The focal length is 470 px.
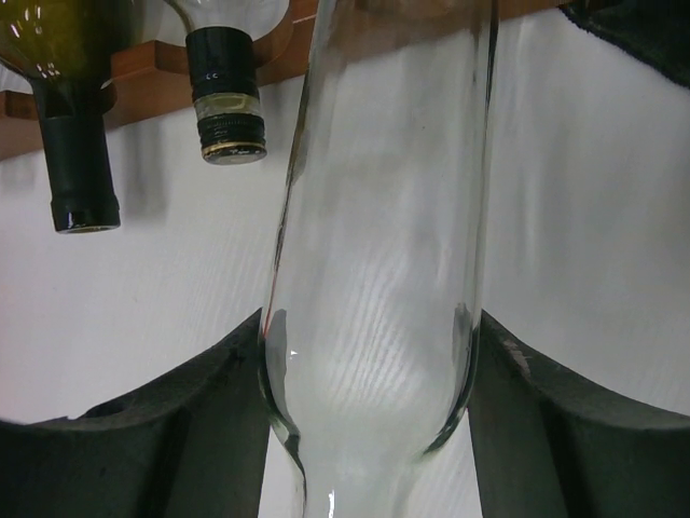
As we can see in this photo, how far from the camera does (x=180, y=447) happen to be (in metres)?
0.068

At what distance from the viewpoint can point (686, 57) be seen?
17.1cm

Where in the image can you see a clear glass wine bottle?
(376, 216)

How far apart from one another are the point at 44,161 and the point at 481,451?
1.020 ft

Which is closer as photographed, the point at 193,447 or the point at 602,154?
the point at 193,447

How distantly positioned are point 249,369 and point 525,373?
2.29 inches

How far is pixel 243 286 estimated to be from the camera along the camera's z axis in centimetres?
24.7

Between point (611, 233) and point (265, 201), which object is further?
point (265, 201)

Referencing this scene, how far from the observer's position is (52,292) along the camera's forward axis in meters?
0.295

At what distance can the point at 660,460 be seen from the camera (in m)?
0.045

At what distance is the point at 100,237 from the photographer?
0.283 m

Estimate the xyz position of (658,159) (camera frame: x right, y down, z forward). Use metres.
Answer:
(0.128, -0.041, 0.181)

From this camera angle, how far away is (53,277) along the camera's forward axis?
0.295 meters

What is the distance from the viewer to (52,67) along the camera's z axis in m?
0.233

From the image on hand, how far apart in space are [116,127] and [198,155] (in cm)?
6.1

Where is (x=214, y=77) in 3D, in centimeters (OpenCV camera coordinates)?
(-5.5, -7.7, 20.2)

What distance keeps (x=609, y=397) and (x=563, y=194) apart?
136 millimetres

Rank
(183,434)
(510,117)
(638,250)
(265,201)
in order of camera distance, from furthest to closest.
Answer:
(265,201) > (510,117) > (638,250) > (183,434)
